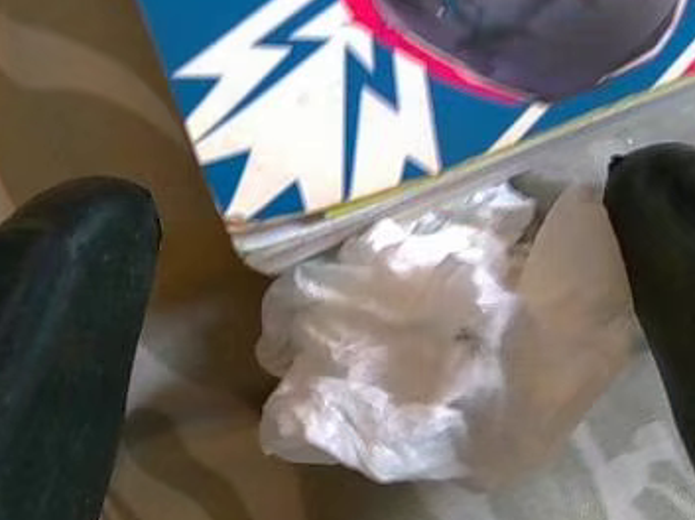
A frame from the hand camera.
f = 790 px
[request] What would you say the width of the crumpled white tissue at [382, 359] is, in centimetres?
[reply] About 4.6 centimetres
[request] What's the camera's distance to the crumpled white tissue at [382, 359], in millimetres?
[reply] About 96 millimetres
